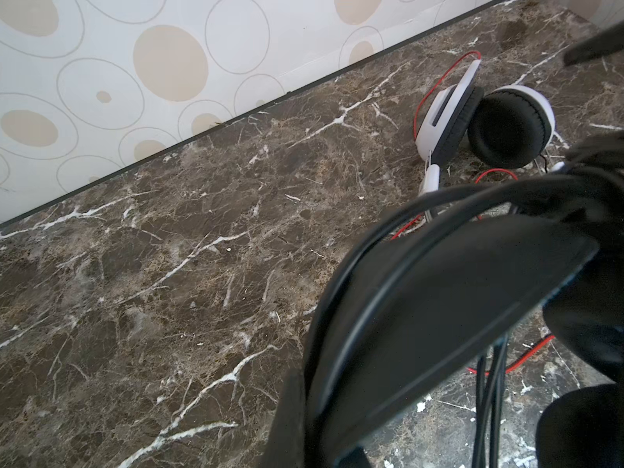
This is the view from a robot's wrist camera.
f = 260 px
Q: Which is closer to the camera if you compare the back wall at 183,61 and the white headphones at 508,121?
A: the white headphones
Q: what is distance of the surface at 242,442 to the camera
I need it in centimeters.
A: around 28.7 centimeters
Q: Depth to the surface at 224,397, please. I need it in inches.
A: around 12.0 inches
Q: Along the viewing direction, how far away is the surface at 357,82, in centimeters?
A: around 48.1 centimeters
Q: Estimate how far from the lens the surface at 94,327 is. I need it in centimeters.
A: around 35.5 centimeters
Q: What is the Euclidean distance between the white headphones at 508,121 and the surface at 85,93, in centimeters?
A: around 58.0 centimeters
